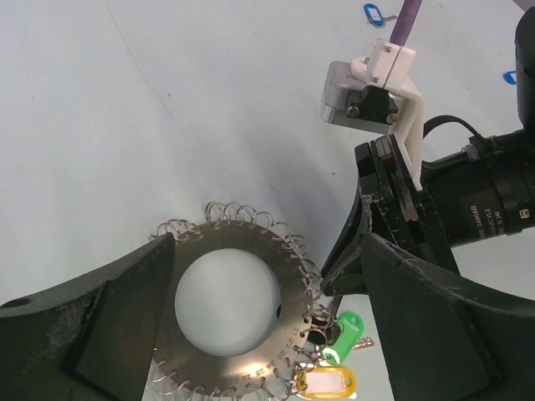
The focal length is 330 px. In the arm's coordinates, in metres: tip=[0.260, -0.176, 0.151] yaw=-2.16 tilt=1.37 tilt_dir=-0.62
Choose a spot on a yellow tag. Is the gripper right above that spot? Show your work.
Yellow tag: pixel (328, 382)
Going straight down, the gripper lands at: (237, 303)
Gap right in the picture ≈ 0.075 m
Gap up in the picture ≈ -0.060 m
Picture right, in the arm's axes = (cos(yaw), sin(yaw)) = (cos(-2.16), sin(-2.16)) = (-0.556, -0.831)
Picture up, in the arm's axes = (-sin(yaw), cos(yaw)) = (0.831, -0.556)
Move = gap right × picture right + gap up × picture up = 0.075 × (-0.556, -0.831) + (-0.060) × (0.831, -0.556) = (-0.092, -0.029) m
New position = tip + move = (0.260, -0.176) + (-0.092, -0.029) = (0.168, -0.205) m
Length of the move = √((-0.092)² + (-0.029)²) = 0.096 m
Lined up (within 0.02 m)? 0.096 ≥ 0.02, so no
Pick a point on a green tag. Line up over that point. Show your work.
Green tag: pixel (344, 327)
Going straight down, the gripper lands at: (237, 303)
Gap right in the picture ≈ 0.092 m
Gap up in the picture ≈ -0.018 m
Picture right, in the arm's axes = (cos(yaw), sin(yaw)) = (cos(-2.16), sin(-2.16)) = (-0.556, -0.831)
Picture up, in the arm's axes = (-sin(yaw), cos(yaw)) = (0.831, -0.556)
Move = gap right × picture right + gap up × picture up = 0.092 × (-0.556, -0.831) + (-0.018) × (0.831, -0.556) = (-0.066, -0.066) m
New position = tip + move = (0.260, -0.176) + (-0.066, -0.066) = (0.194, -0.242) m
Length of the move = √((-0.066)² + (-0.066)²) = 0.093 m
Lined up already (within 0.02 m)? 0.093 ≥ 0.02, so no
